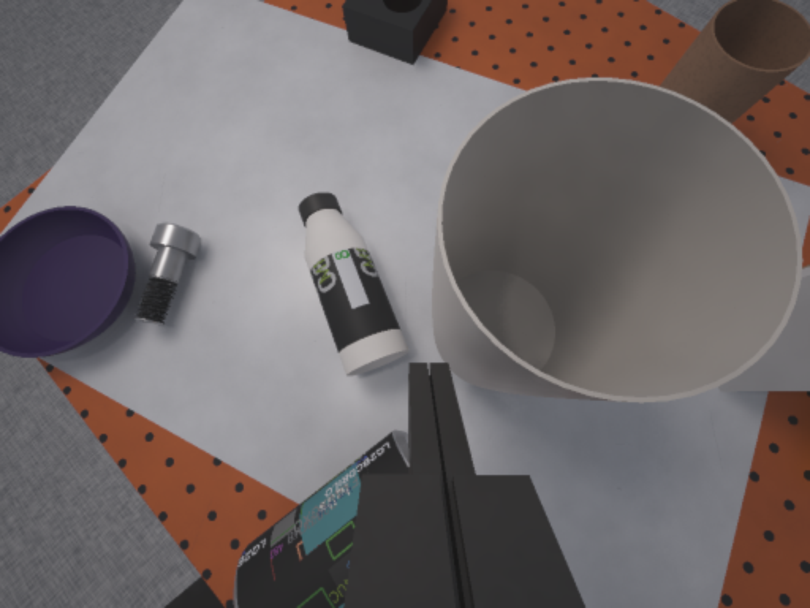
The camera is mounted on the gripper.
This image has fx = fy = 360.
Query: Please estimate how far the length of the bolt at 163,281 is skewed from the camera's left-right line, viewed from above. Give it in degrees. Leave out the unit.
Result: 80
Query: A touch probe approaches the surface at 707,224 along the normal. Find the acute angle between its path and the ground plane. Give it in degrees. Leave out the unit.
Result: 1
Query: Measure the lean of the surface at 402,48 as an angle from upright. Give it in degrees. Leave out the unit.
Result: 0
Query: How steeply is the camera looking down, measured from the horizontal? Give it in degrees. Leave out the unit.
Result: 76
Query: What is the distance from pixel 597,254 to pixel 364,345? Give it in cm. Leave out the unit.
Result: 13.8
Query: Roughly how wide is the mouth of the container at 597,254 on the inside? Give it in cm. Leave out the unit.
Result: 9.4
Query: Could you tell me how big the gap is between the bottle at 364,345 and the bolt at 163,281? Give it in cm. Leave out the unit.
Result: 8.1
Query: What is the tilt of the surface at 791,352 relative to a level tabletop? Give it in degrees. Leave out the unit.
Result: 90
